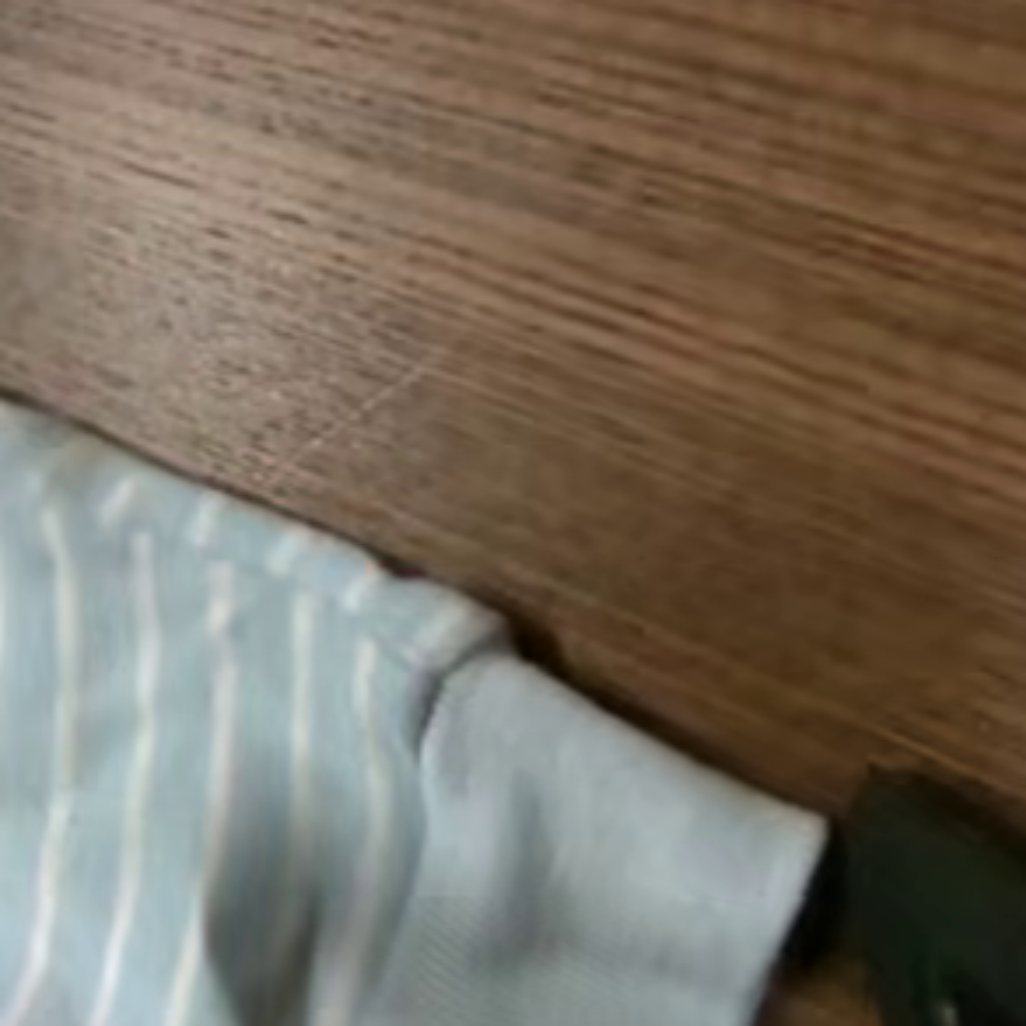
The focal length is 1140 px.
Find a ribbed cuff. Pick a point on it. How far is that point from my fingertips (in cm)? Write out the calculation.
Where the fingertips would meet: at (407, 819), depth ~ 9.5 cm
Ribbed cuff: at (611, 880), depth ~ 10.3 cm
Forward = object depth - fingertip depth = 10.3 - 9.5 = 0.8 cm
Right of the fingertips ~ 1.9 cm
Down from the fingertips ~ 0.9 cm
Total distance = sqrt(forward**2 + right**2 + down**2) = sqrt(0.8**2 + 1.9**2 + 0.9**2) = 2.2 cm
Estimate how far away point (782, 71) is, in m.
0.105
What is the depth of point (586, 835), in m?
0.104
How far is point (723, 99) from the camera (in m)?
0.107
